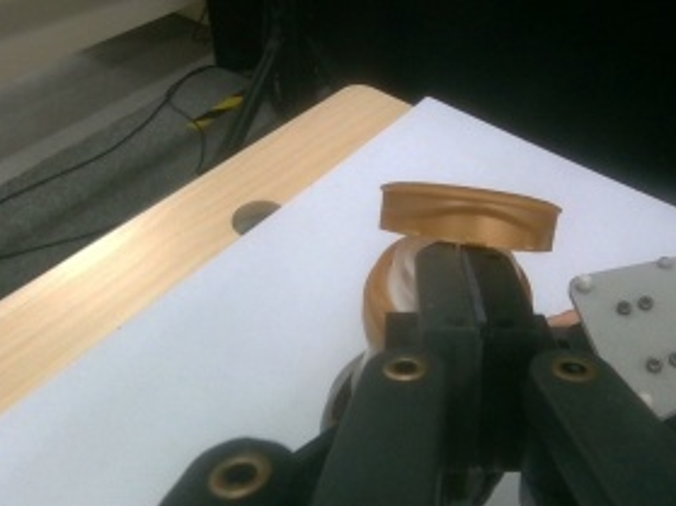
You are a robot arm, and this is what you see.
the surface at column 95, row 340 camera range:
16.1 inches.
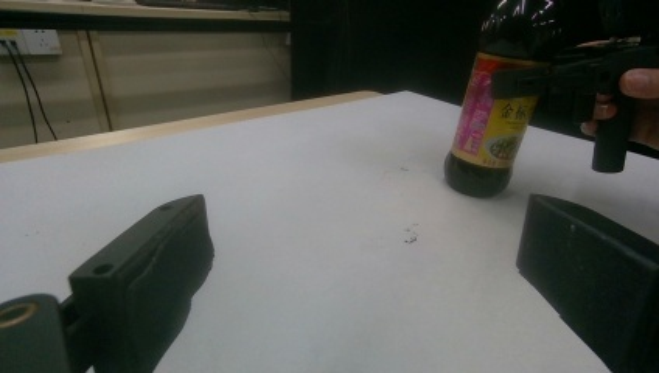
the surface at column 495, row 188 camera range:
12.9 inches.
